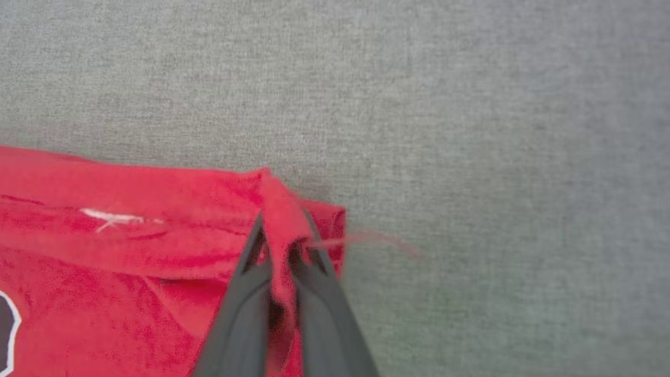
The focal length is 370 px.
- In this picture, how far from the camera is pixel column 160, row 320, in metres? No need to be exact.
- Roughly 0.14 metres from the viewpoint.
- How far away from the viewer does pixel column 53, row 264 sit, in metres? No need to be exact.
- Somewhere near 0.15 metres.
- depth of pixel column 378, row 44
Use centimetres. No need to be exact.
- I'd estimate 16 centimetres.
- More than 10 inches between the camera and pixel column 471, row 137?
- no
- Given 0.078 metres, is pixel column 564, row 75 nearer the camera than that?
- no
